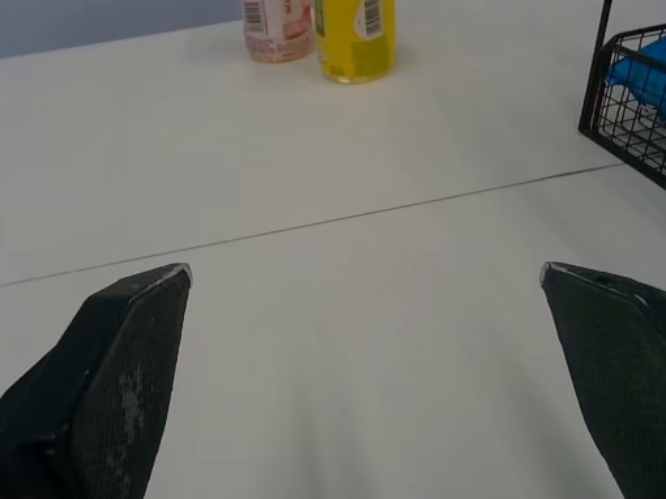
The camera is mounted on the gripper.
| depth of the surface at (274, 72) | 0.43 m |
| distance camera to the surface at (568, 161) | 0.29 m |
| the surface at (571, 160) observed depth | 0.29 m |
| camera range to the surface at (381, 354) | 0.20 m |
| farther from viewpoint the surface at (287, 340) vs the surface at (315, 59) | The surface at (315, 59) |
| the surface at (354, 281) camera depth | 0.23 m |
